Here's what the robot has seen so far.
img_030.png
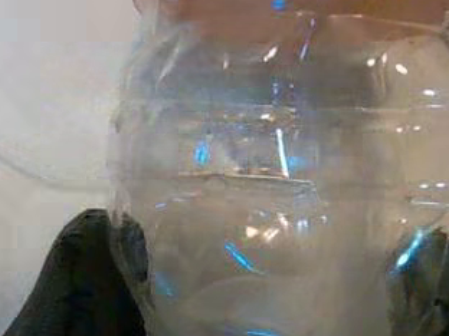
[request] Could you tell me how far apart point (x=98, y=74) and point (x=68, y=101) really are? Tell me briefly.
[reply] 0.9 cm
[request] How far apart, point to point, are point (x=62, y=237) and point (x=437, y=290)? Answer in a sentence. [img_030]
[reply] The distance is about 5.3 cm.
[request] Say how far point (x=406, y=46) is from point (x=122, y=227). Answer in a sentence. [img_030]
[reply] The distance is about 4.3 cm.
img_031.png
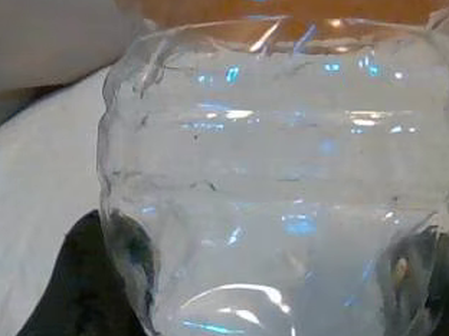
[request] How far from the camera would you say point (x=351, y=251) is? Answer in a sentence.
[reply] Point (x=351, y=251) sits about 7.2 cm away.
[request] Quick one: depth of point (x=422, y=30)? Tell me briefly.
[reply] Roughly 7.4 cm.
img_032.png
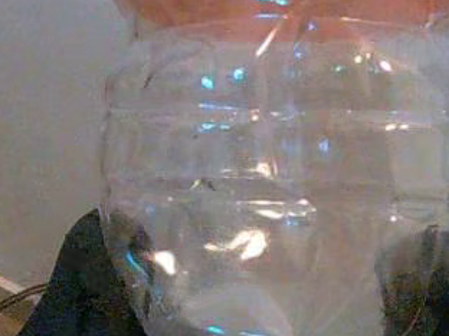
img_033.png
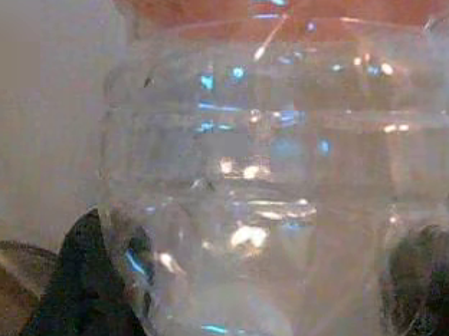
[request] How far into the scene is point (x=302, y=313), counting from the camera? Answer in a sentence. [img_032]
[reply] The depth is 7.0 cm.
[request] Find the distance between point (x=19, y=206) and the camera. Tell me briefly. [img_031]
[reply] About 35.1 cm.
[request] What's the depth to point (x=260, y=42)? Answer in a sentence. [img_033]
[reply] The camera is 6.7 cm from point (x=260, y=42).
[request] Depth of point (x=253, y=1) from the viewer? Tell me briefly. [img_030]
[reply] Approximately 7.1 cm.
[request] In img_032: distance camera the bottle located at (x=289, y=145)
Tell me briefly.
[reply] Close to 7.0 cm.
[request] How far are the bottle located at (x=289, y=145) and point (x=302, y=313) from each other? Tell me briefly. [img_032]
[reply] Approximately 2.0 cm.
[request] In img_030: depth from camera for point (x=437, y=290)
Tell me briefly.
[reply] Maybe 7.4 cm.
